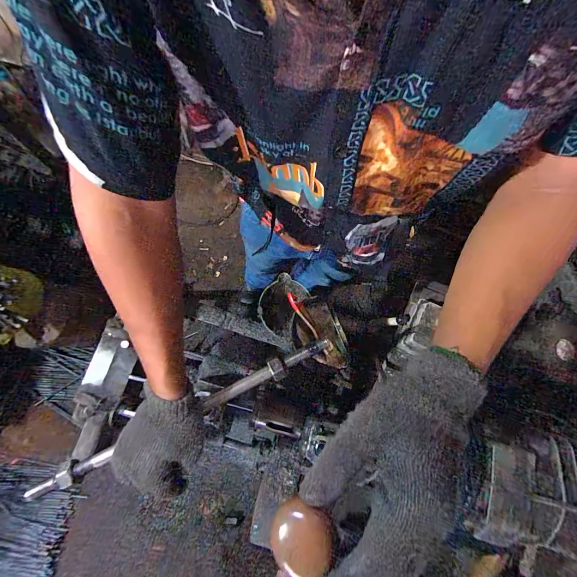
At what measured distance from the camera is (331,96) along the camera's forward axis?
8.45 inches

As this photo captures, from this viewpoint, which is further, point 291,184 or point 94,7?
point 291,184

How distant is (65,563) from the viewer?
1135 millimetres

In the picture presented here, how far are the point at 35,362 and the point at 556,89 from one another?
1.676 meters

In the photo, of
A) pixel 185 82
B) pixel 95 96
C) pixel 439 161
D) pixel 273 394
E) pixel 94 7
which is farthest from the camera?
pixel 273 394

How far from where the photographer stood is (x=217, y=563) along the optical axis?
1.143 m

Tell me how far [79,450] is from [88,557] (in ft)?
3.316

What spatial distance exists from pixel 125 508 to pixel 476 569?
4.398 ft

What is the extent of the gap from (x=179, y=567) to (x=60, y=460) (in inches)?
25.83

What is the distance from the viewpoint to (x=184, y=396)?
368mm

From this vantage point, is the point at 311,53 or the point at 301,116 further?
the point at 301,116

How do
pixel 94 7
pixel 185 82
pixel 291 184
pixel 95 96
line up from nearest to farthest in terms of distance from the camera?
pixel 94 7 < pixel 95 96 < pixel 185 82 < pixel 291 184

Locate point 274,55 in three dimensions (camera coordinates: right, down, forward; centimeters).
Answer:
(-0.9, -15.2, 19.9)

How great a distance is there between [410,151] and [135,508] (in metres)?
1.594

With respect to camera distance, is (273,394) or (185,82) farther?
(273,394)

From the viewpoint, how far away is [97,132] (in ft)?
0.691

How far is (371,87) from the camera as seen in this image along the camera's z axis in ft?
0.677

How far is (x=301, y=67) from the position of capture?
0.202 metres

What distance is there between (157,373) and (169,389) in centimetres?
2.4

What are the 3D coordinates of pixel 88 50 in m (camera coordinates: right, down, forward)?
(-0.118, -0.141, 0.180)

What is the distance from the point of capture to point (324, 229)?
1.458ft

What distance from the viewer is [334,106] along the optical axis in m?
0.223

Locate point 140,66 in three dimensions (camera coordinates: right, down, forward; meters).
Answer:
(-0.096, -0.144, 0.198)
